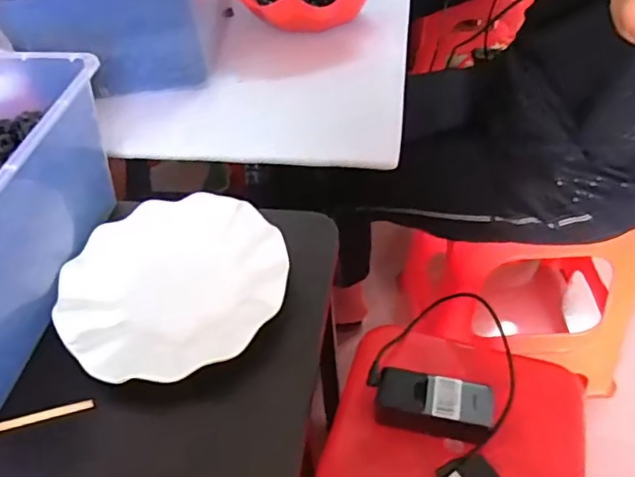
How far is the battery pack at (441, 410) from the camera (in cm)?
64.4
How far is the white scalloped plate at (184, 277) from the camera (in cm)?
46.7
